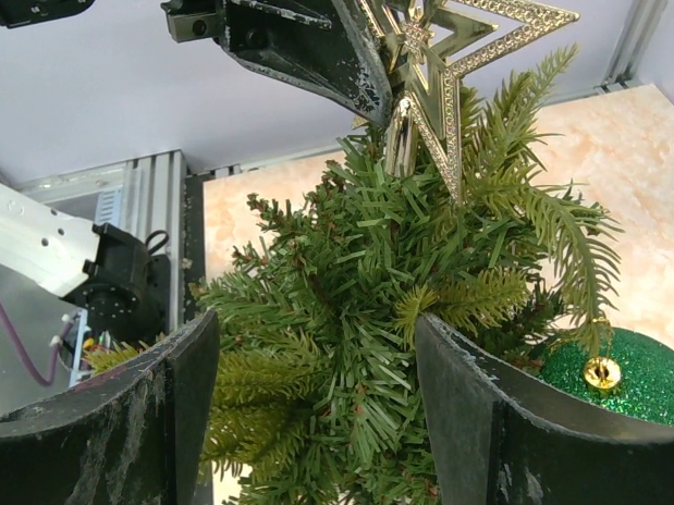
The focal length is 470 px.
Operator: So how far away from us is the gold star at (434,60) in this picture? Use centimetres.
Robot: 13.3 cm, roughly.
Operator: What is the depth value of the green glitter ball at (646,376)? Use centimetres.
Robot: 16.9 cm from the camera.
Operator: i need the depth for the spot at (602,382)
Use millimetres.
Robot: Roughly 163 mm from the viewpoint.
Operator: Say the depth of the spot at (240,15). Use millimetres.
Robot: About 177 mm.
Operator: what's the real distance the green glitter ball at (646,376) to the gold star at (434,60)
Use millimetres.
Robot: Roughly 135 mm in a straight line.
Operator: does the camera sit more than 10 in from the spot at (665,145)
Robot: yes
